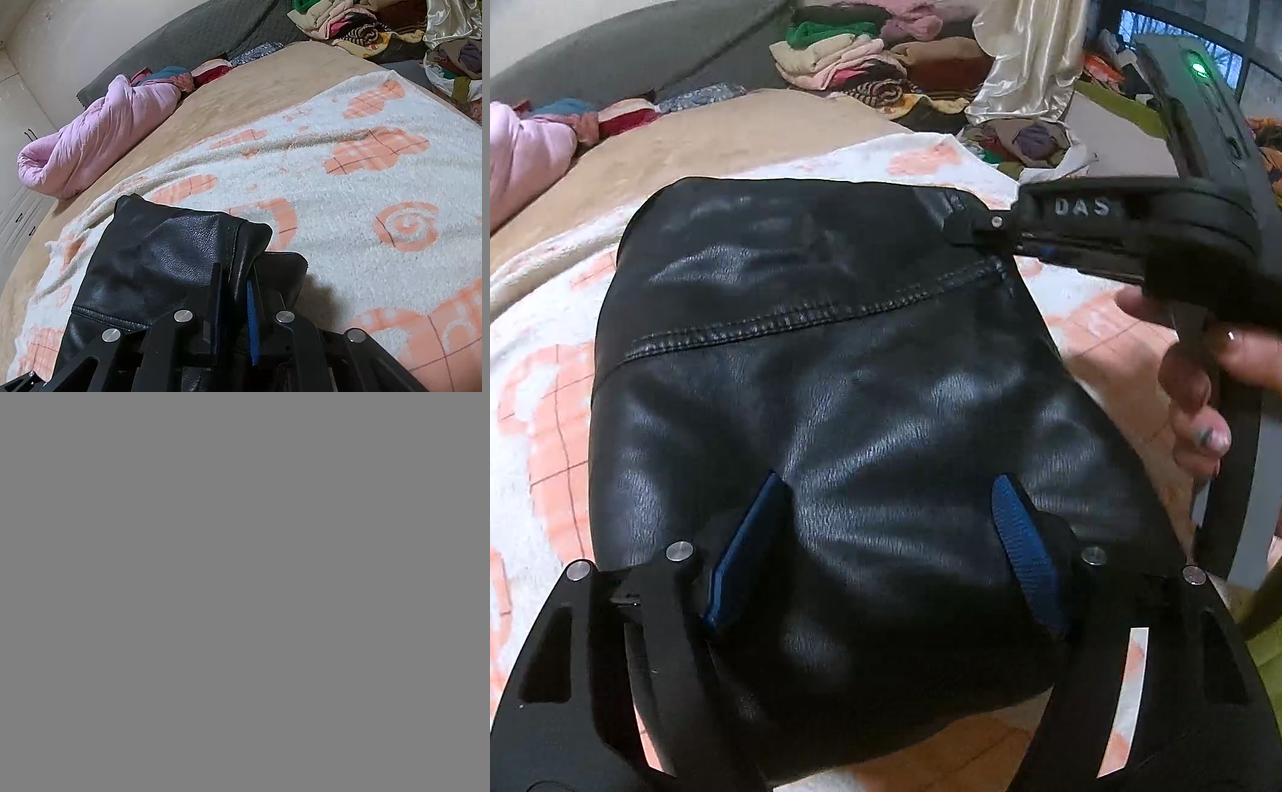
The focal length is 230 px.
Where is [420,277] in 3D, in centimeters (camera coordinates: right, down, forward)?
(14.2, 6.0, 13.4)

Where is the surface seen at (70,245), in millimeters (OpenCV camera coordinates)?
(-419, 114, 448)

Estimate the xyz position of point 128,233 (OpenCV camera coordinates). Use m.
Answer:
(-0.098, 0.032, 0.185)

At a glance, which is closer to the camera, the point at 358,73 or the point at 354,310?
the point at 354,310

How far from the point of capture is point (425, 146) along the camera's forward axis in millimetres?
220

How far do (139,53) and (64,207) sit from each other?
1442mm

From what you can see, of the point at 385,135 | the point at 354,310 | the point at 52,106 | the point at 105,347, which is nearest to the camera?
the point at 105,347

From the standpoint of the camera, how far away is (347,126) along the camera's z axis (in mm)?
322

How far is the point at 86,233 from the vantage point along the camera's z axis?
481mm

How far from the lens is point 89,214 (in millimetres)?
516

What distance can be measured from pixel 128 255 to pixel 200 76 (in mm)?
1494

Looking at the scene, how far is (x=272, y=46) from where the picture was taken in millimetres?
1393

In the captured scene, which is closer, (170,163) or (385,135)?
(385,135)

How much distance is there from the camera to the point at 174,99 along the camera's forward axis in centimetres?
116.8

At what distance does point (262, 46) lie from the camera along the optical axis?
1.436 metres

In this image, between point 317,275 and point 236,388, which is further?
point 317,275

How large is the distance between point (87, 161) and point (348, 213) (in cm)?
104.5

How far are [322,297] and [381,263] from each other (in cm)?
5.8

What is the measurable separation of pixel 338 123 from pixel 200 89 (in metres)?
1.147

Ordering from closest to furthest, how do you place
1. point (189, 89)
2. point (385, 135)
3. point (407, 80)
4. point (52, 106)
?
point (385, 135), point (407, 80), point (189, 89), point (52, 106)

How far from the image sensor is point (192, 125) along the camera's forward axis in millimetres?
736

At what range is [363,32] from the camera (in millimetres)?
900

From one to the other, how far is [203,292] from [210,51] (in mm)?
1880
